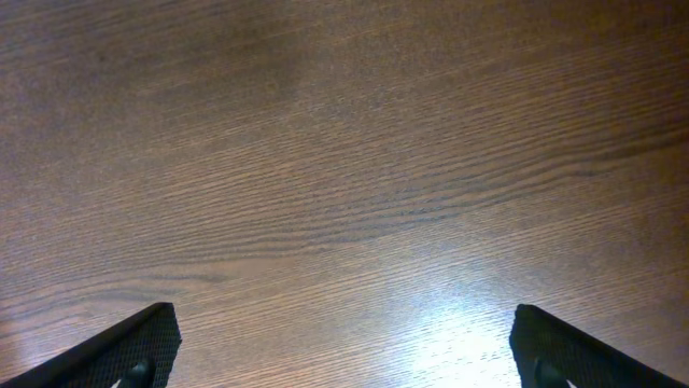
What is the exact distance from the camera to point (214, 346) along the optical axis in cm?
24.5

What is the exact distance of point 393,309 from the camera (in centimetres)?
24.5

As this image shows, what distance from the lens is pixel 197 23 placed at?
0.232 metres

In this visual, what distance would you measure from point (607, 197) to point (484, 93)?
0.375 feet

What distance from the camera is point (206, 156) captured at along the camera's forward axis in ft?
0.778

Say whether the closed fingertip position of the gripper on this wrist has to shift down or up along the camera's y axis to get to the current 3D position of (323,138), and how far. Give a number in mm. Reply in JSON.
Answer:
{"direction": "up", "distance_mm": 72}

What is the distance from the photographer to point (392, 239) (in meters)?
0.242

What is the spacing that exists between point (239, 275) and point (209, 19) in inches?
6.84

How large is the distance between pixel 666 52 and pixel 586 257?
15.0 centimetres

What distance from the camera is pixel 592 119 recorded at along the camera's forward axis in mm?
240

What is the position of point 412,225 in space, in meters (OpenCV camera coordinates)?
(0.049, 0.023, 0.242)

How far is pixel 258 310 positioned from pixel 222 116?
0.136m

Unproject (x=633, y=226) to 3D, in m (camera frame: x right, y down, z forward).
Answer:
(0.207, 0.024, 0.244)

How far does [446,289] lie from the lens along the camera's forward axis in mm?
245

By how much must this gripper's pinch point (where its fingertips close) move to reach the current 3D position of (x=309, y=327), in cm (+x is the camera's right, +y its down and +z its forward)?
(-2.2, 5.9, 15.0)

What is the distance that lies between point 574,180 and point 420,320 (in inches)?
5.73

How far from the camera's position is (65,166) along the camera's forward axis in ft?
0.774

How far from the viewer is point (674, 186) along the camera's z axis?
0.243 meters

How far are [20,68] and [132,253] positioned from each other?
14.4 centimetres

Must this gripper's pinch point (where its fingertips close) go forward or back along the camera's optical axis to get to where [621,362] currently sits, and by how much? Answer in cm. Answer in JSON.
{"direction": "back", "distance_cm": 3.3}

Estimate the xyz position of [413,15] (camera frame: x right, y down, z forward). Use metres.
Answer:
(0.049, -0.119, 0.234)

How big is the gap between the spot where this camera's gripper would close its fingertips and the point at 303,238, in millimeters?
149
